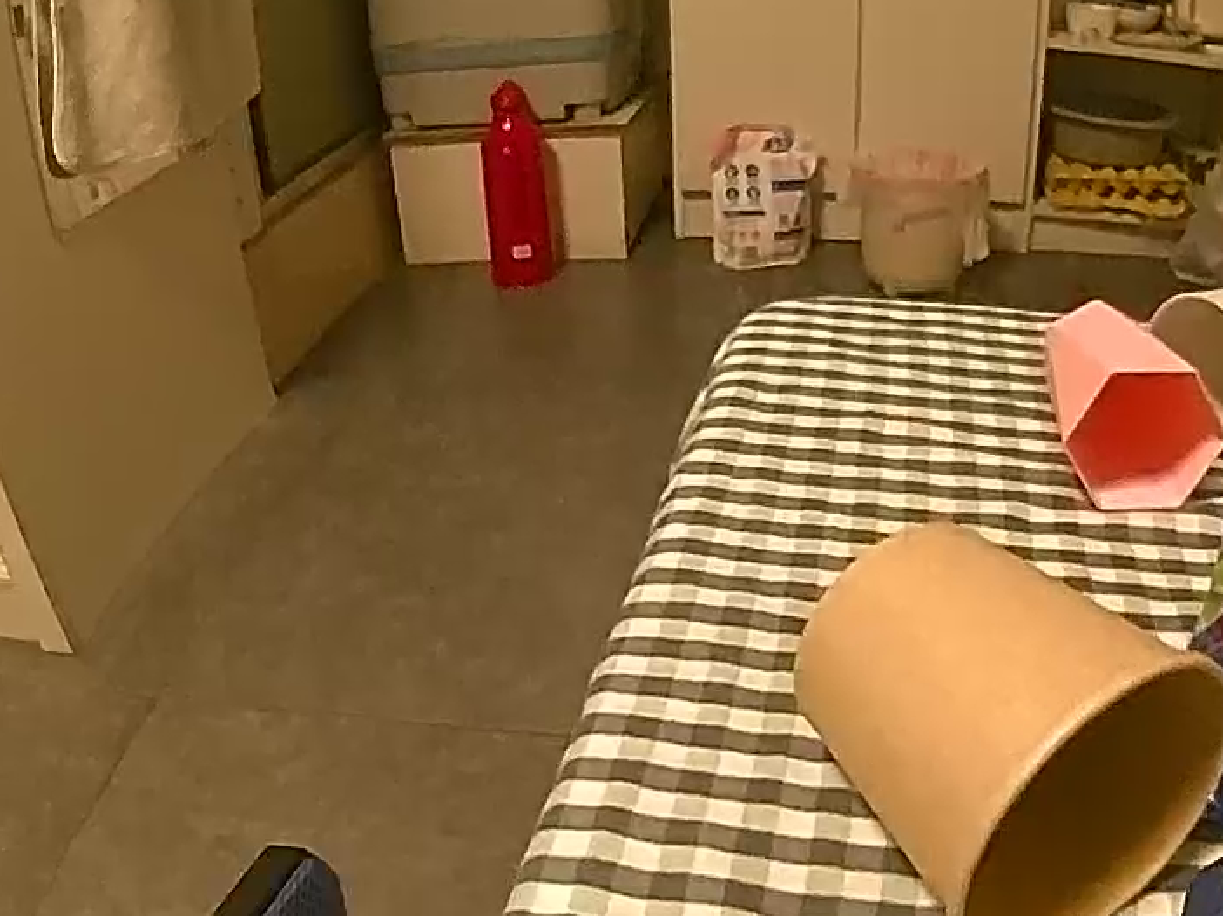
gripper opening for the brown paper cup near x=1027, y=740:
77 millimetres
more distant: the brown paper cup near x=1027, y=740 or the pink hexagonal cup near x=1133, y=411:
the pink hexagonal cup
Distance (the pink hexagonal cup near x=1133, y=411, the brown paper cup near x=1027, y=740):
249 millimetres
